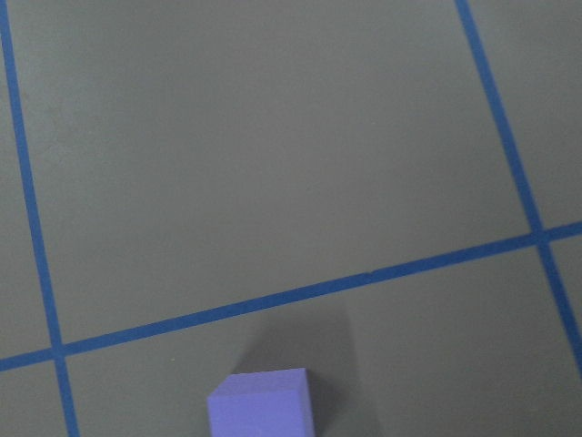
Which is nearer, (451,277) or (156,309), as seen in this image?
(451,277)

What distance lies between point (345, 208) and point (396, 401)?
0.156 m

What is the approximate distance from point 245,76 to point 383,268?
20.0 centimetres

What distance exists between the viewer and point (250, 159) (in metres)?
0.358

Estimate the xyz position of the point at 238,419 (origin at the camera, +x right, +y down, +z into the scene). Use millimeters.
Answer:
(-35, 131, 279)

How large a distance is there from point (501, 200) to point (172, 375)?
301 mm

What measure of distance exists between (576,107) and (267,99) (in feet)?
0.817

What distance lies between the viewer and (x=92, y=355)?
0.356m

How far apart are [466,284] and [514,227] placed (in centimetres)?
5.9

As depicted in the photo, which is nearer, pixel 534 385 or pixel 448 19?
pixel 534 385

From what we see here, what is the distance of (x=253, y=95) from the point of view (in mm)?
363

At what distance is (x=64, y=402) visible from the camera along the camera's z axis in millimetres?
355

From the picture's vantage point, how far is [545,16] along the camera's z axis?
1.131ft

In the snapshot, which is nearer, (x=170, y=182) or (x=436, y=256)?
(x=436, y=256)

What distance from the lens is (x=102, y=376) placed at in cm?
35.4

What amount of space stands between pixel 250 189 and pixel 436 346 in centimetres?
19.5

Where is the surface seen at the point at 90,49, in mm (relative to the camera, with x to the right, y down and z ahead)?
(-182, -155, 382)

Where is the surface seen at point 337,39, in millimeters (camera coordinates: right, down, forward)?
(40, -154, 360)

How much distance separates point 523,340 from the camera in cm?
32.3

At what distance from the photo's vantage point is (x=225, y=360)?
13.58 inches

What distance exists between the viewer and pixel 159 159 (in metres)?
0.366
